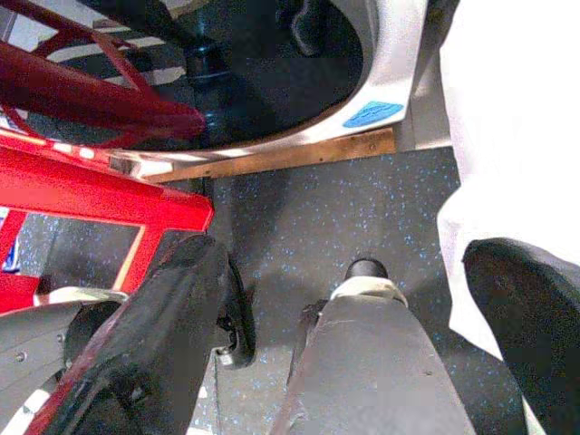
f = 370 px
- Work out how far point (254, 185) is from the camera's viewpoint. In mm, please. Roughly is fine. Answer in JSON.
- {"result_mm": 664}
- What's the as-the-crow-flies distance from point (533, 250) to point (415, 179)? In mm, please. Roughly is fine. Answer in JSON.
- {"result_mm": 538}
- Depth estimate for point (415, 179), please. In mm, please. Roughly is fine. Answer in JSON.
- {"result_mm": 591}
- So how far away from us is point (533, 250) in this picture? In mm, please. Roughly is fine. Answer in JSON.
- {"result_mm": 79}
